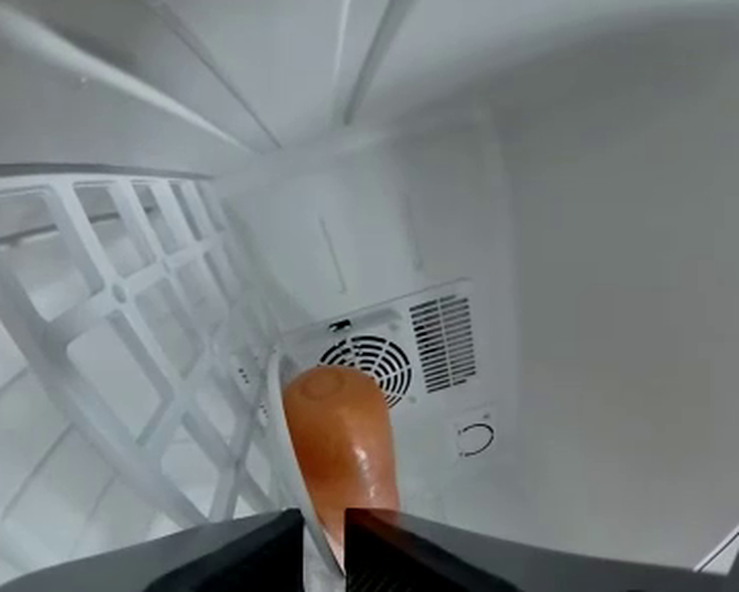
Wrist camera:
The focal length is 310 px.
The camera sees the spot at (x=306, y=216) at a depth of 0.212 metres.
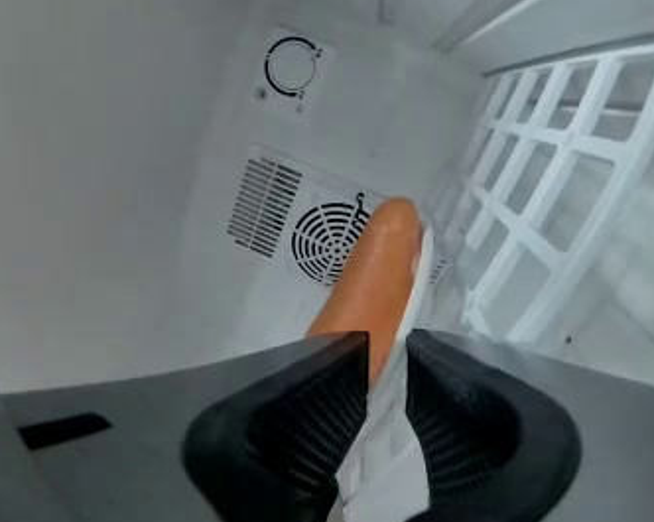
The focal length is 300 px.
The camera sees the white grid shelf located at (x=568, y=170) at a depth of 0.075 metres.
